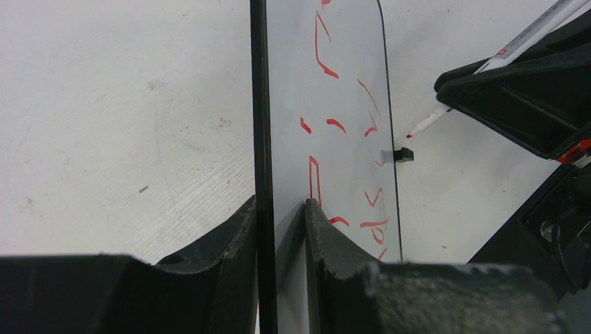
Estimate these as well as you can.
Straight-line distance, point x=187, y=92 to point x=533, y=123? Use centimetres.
34.4
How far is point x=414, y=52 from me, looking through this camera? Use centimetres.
42.5
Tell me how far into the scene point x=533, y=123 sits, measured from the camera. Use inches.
7.5
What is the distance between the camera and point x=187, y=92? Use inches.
14.6
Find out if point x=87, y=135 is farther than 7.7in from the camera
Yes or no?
yes
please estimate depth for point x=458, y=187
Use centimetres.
41.5
